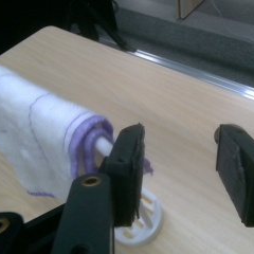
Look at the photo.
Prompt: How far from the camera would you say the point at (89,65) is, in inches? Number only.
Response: 19.4

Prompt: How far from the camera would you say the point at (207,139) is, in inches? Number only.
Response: 13.0

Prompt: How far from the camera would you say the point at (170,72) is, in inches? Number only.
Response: 17.0

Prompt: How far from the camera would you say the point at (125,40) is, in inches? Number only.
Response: 63.4

